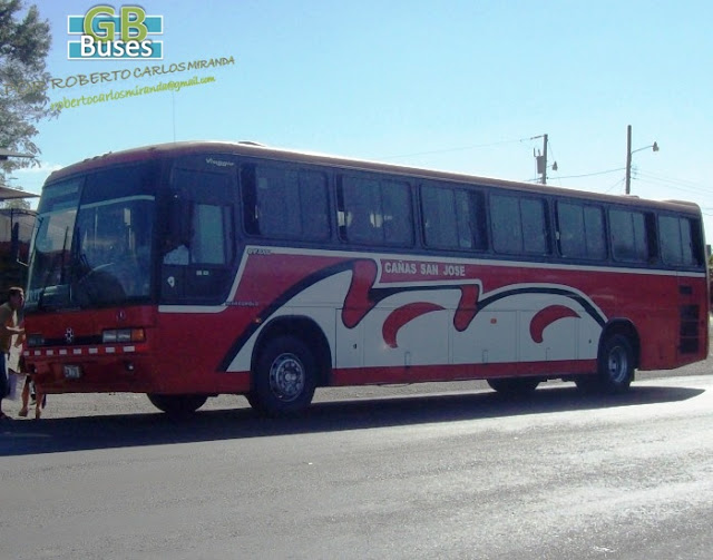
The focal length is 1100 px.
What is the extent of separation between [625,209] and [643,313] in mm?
1963

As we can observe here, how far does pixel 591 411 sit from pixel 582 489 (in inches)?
273

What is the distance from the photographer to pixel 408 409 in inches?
645

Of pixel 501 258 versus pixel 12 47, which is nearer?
pixel 501 258

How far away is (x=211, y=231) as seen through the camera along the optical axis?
516 inches

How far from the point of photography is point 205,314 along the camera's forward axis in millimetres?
12961

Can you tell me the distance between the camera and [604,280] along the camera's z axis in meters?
19.6

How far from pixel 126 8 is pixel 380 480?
62.9 feet

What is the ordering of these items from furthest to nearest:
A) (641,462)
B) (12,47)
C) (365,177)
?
(12,47)
(365,177)
(641,462)

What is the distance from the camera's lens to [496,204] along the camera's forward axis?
694 inches

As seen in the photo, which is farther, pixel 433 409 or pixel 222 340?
pixel 433 409

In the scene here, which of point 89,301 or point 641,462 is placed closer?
point 641,462

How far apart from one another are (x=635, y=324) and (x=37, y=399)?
11171 millimetres

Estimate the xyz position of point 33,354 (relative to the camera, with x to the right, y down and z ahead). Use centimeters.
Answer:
(-397, 92, 1352)

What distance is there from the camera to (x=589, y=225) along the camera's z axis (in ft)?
64.2

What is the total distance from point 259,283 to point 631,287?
9.13 m

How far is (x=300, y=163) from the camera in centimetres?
1432

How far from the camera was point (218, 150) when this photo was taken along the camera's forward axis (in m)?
13.3

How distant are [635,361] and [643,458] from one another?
32.8ft

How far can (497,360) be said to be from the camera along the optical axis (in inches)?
688

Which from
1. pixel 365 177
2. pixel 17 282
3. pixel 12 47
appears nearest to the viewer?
pixel 365 177

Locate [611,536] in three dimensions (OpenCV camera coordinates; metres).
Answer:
(1.71, 1.72, 7.36)

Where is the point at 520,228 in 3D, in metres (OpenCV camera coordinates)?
(2.70, -0.84, 18.06)
